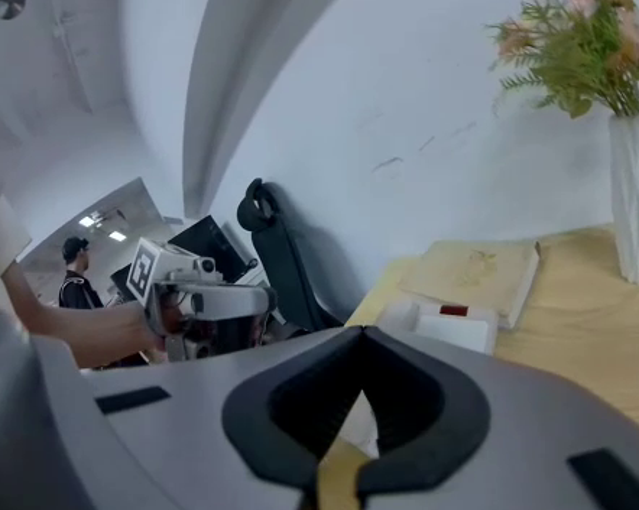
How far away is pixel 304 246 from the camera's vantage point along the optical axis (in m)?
0.985

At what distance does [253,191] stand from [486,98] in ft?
2.389

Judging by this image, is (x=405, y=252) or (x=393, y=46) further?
(x=405, y=252)

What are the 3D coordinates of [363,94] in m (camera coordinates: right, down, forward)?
(0.077, -0.326, 0.366)

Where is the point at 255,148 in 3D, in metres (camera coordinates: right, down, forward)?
(-0.258, -0.397, 0.777)

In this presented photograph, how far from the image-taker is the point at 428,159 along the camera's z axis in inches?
14.26

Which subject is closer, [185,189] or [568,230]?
[568,230]

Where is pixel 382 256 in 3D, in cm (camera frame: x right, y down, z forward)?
(19.2, 0.7, 65.5)

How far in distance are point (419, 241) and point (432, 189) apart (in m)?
0.155

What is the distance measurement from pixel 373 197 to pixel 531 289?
0.403m

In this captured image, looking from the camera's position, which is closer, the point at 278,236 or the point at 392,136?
the point at 392,136

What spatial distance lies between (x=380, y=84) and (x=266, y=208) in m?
0.675

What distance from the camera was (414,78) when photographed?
27.9 cm

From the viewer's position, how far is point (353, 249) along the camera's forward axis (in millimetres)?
740

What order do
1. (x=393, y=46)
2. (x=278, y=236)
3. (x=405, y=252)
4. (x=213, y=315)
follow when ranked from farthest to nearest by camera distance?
(x=278, y=236) → (x=405, y=252) → (x=393, y=46) → (x=213, y=315)

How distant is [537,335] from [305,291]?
0.613 meters

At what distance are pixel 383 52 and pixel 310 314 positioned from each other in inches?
28.63

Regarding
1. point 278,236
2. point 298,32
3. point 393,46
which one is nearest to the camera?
point 393,46

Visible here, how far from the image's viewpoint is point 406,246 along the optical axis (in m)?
0.554

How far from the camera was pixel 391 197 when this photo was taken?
488mm

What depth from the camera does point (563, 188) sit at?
0.680 ft

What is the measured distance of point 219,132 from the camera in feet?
3.000

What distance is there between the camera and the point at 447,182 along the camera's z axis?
364 mm
